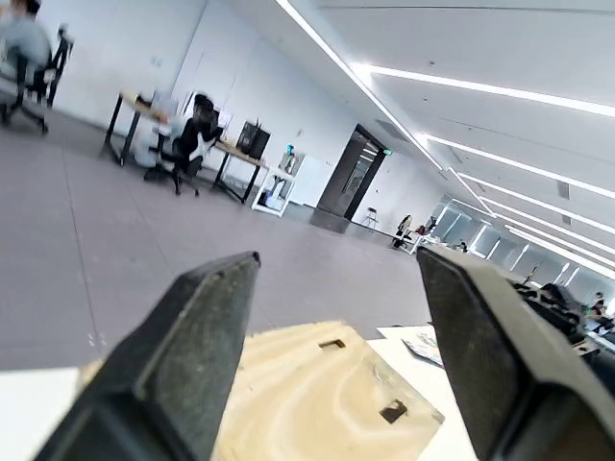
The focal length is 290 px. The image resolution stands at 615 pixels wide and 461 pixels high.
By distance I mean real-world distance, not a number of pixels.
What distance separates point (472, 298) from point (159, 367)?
0.065 metres

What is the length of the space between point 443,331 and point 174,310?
6.7cm

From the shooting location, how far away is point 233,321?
0.081 m

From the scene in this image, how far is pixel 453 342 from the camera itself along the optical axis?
0.074 m

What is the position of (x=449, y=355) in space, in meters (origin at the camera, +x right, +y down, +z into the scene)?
(0.032, 0.029, 0.076)

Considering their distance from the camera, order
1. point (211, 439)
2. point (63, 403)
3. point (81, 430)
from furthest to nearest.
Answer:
point (63, 403)
point (211, 439)
point (81, 430)

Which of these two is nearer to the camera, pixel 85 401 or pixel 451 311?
pixel 85 401

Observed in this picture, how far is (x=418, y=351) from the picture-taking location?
841mm

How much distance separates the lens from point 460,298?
6.9cm

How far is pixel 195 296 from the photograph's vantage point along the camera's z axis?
0.209 ft

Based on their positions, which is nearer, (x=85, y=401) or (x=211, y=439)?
(x=85, y=401)

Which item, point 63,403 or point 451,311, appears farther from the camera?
point 63,403

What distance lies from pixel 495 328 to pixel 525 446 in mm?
21

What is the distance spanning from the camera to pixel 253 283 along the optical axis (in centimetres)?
9.6

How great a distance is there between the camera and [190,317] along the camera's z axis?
6.2 centimetres

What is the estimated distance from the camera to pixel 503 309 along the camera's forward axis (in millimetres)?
61

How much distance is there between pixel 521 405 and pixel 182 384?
6.4 centimetres

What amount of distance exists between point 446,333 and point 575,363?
0.028 metres

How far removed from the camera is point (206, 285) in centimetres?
6.8

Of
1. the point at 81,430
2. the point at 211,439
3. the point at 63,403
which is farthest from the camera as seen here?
the point at 63,403

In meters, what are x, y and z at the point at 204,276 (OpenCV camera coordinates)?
(-0.029, 0.007, 0.069)

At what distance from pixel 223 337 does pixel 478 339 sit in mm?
61

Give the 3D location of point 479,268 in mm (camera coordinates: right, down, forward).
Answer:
(37, 6, 71)
